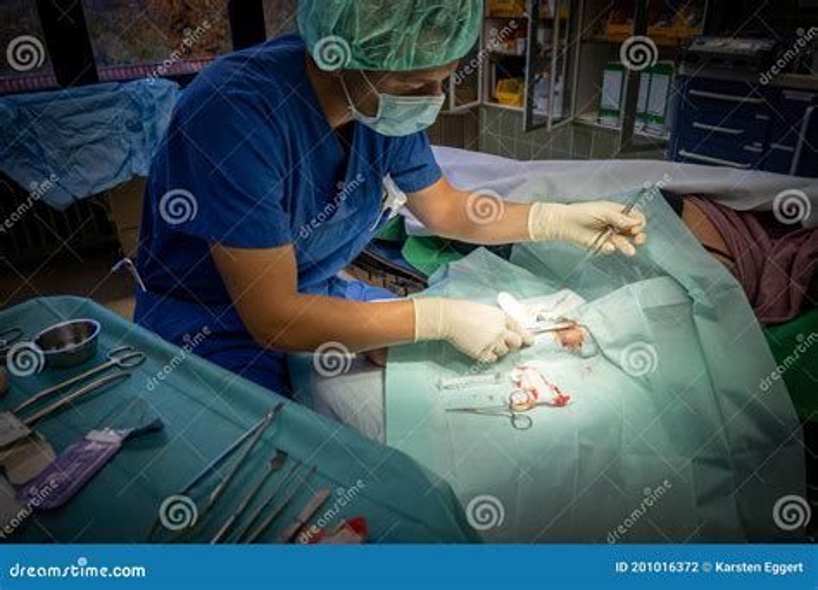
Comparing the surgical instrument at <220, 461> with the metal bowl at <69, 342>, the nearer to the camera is the surgical instrument.
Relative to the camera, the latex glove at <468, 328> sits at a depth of 108.5 cm.
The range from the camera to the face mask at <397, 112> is 105.7 cm.
